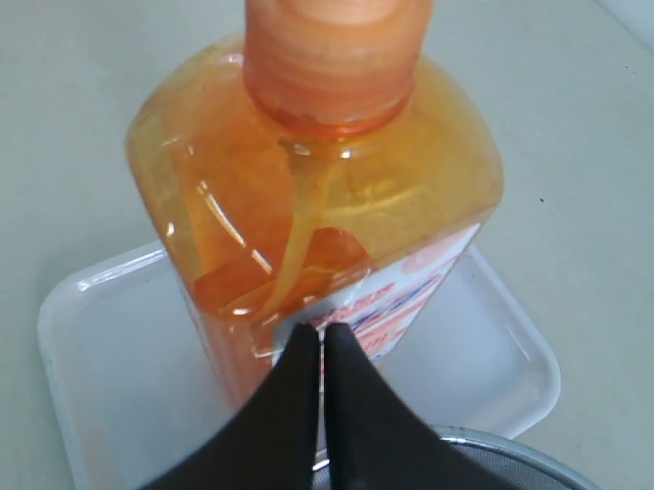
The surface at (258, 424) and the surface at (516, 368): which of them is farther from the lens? the surface at (516, 368)
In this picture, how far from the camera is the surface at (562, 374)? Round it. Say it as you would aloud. thirty-one centimetres
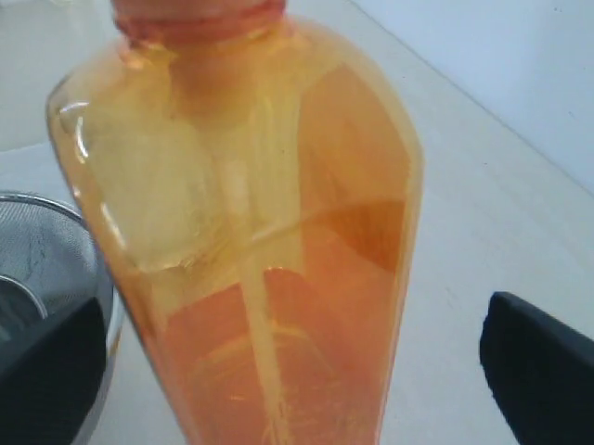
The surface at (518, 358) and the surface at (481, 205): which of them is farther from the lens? the surface at (481, 205)
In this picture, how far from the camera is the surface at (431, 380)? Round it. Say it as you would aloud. twenty-six centimetres
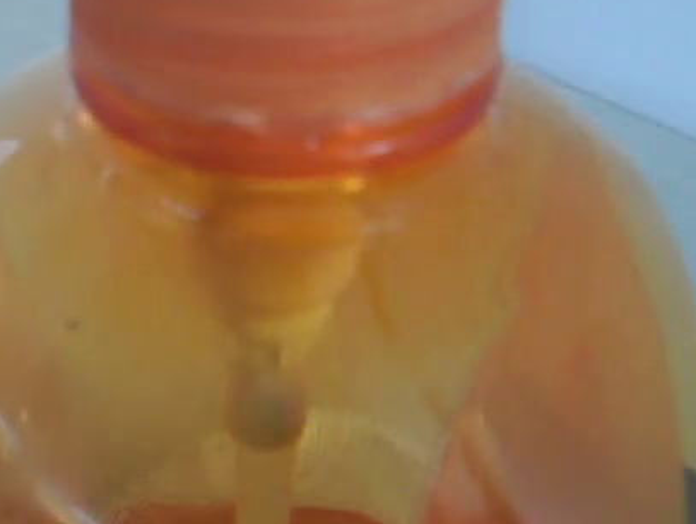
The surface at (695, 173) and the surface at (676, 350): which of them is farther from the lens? the surface at (695, 173)
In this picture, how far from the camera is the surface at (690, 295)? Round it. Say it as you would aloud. forty-two centimetres
